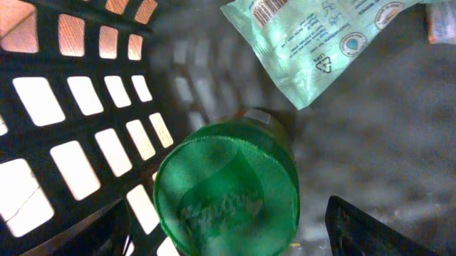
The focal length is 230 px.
For the pale green packet, what's the left/right correction for the gripper?
(a) left: 4.4 centimeters
(b) right: 4.4 centimeters
b
What forward distance along the tool axis separates the fingertips from the pale green packet?
(a) 10.8 centimeters
(b) 6.6 centimeters
(c) 4.1 centimeters
(d) 2.5 centimeters
b
